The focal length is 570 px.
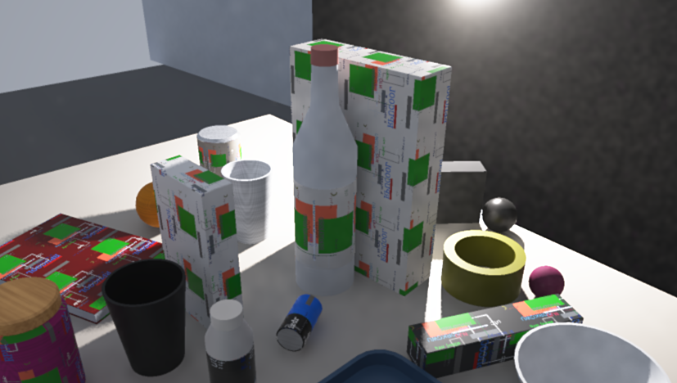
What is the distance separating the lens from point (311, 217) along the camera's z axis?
0.663m

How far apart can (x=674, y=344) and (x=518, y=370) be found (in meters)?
0.227

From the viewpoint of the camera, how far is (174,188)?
1.954 ft

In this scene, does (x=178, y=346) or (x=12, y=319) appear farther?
(x=178, y=346)

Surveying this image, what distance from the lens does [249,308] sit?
0.690 m

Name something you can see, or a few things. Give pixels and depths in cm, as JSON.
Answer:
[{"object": "box", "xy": [461, 192], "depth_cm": 84.9}, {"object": "bottle", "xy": [324, 185], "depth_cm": 64.1}, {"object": "book", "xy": [72, 260], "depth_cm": 74.8}]

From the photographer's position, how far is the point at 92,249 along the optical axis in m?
0.773

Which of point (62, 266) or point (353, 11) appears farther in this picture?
point (353, 11)

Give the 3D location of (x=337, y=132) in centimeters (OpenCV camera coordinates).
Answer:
(-0.1, -6.5, 62.9)

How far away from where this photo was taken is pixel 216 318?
51.8 centimetres

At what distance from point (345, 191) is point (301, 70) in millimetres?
163

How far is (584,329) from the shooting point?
0.603 m

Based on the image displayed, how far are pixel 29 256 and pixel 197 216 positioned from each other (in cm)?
32.7

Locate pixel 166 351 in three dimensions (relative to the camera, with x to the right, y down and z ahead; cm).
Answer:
(-17.5, 16.3, 57.8)

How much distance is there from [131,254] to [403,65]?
437 millimetres

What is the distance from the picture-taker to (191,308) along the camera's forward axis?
0.668 meters

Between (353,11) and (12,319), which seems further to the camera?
(353,11)

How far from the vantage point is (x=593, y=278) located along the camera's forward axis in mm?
750
